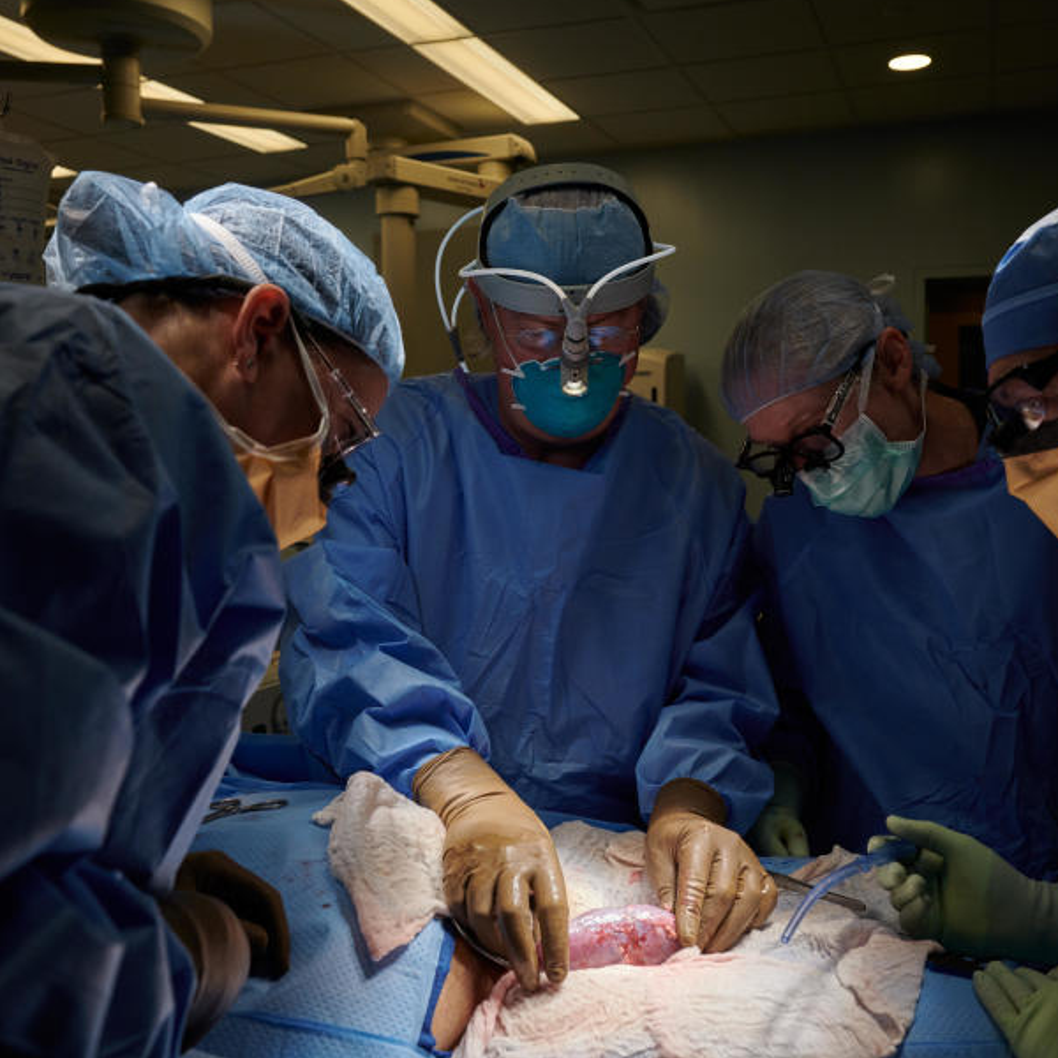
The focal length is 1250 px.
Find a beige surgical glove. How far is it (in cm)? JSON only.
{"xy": [498, 864], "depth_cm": 93.3}
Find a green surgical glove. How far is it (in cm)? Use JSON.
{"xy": [1005, 905], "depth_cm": 96.9}
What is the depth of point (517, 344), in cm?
126.5
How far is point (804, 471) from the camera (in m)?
1.257
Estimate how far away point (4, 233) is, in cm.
111.1
